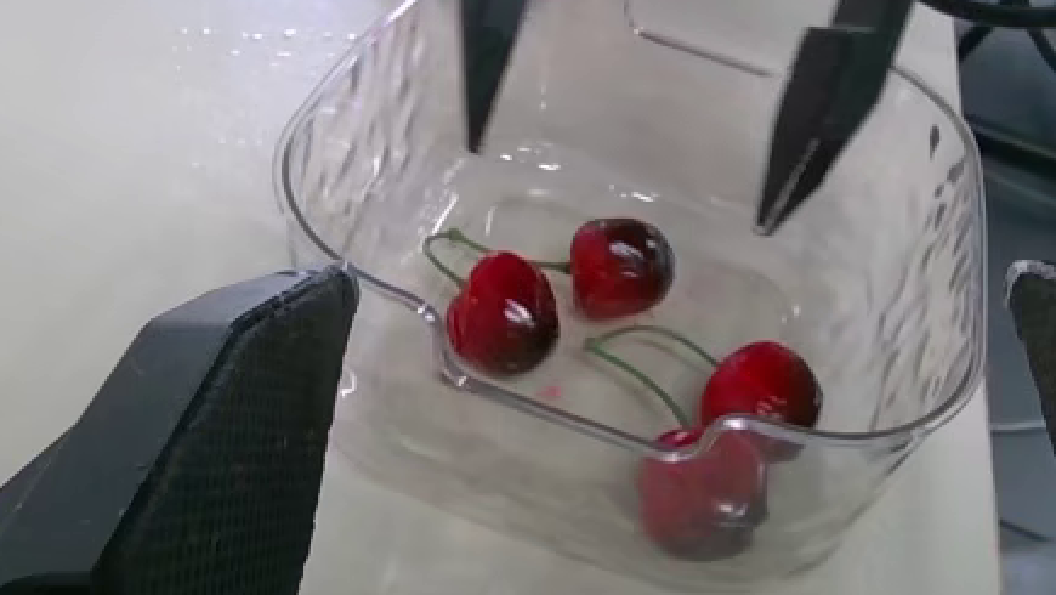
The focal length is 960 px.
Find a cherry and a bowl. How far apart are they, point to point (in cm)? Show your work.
Cherry: pixel (625, 258), depth ≈ 26.2 cm
Bowl: pixel (877, 316), depth ≈ 28.7 cm
Difference across the image ≈ 7.9 cm
Depth difference = 28.7 − 26.2 = 2.5 cm
Total distance = √(difference across the image² + depth difference²) = √(7.9² + 2.5²) = 8.3 cm
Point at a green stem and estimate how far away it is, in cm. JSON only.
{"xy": [625, 331], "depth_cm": 27.5}
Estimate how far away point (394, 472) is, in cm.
22.7
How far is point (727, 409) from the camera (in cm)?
24.0
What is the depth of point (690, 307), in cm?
28.8
